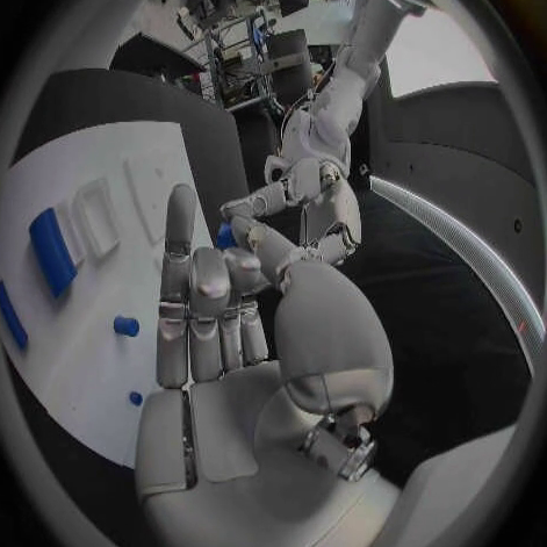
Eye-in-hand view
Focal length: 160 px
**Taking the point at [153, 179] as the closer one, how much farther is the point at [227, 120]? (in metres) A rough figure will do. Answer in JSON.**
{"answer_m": 0.29}

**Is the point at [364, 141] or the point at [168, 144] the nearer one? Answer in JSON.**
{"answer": "point at [168, 144]"}

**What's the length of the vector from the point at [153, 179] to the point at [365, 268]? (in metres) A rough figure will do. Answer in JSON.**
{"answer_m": 1.27}

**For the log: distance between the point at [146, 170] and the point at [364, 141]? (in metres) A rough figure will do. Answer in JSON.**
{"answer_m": 3.13}

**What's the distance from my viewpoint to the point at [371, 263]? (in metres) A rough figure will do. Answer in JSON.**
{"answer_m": 1.11}

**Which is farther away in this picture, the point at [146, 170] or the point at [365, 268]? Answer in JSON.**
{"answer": "point at [365, 268]"}

